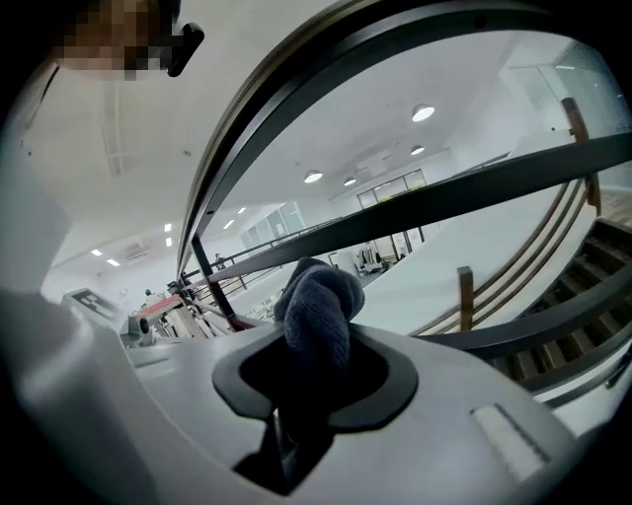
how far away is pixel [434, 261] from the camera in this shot Approx. 1.32 meters
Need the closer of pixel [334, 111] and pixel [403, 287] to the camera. Pixel [403, 287]
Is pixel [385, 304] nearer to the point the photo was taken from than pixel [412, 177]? Yes
